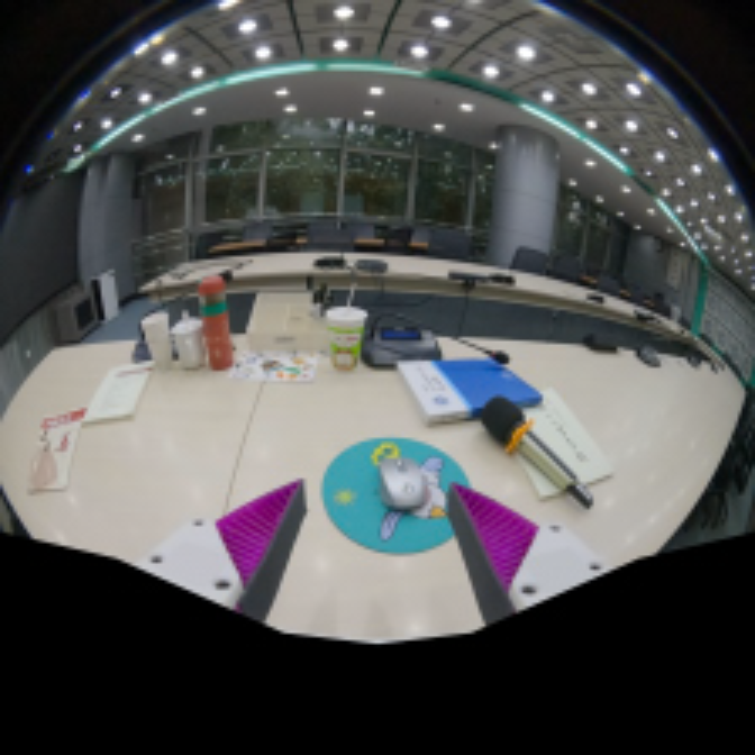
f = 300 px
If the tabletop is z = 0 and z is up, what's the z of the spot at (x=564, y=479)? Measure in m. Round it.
0.04
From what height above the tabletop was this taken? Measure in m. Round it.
0.35
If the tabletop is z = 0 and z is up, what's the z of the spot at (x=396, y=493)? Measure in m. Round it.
0.03
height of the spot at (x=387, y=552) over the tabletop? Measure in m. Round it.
0.00
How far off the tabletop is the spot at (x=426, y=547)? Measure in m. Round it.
0.00
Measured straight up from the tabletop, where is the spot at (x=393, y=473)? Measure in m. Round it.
0.04
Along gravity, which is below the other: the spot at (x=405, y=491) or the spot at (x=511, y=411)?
spot at (x=405, y=491)
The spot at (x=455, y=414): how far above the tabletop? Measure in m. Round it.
0.02
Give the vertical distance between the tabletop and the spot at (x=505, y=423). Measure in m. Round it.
0.06
